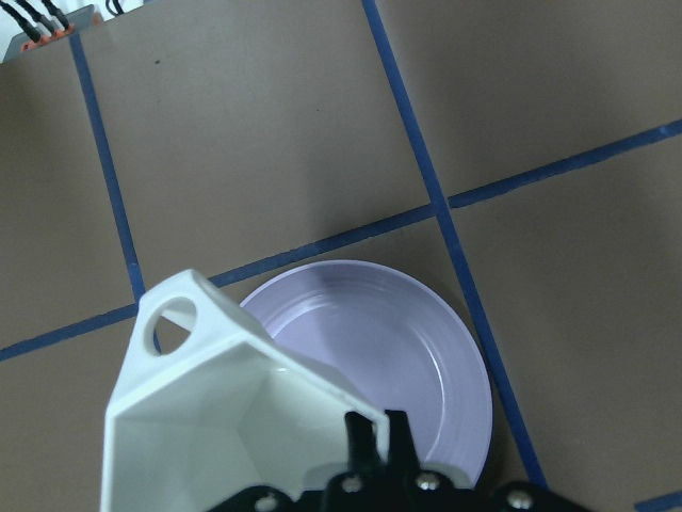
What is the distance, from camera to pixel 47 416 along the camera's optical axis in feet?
1.256

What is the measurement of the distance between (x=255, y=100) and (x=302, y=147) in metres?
0.054

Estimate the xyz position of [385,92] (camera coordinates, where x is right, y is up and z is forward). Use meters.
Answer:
(0.030, 0.124, 0.375)

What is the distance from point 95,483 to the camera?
0.375 metres

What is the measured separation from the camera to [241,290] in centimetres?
37.4

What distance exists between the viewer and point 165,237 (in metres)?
0.384

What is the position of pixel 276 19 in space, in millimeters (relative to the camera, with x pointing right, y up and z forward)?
(-55, 186, 390)

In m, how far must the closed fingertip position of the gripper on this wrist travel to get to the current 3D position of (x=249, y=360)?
0.050

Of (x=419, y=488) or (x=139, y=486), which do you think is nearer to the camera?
(x=419, y=488)

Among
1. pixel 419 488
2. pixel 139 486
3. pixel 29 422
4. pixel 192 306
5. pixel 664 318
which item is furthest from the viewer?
pixel 29 422

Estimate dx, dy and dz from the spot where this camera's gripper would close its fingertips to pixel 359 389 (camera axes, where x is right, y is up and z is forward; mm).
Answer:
(-2, -39, 196)

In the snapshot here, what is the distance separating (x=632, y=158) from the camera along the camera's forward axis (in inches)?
13.91

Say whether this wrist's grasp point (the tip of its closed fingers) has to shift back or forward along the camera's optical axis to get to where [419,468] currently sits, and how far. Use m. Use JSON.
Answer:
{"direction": "back", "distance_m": 0.040}

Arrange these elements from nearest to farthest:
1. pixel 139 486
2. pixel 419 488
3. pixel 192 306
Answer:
pixel 419 488 < pixel 139 486 < pixel 192 306

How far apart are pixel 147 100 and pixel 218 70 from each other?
0.206ft

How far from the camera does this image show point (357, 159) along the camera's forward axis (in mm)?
373

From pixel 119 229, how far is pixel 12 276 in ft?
0.321

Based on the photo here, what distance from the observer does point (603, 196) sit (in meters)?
0.353

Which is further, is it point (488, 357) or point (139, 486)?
point (488, 357)

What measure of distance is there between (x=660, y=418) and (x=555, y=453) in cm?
7.5

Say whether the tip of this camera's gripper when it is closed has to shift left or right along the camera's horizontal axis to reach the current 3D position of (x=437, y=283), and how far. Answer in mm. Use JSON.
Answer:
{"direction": "right", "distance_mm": 55}

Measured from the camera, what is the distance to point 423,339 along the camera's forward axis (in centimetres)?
35.2

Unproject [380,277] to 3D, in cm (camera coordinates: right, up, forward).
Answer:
(2.5, -1.6, 35.2)

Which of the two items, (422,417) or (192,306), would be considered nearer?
(192,306)

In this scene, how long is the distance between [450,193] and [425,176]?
0.073 feet

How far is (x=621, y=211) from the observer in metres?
0.351

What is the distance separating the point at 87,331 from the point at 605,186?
0.405 m
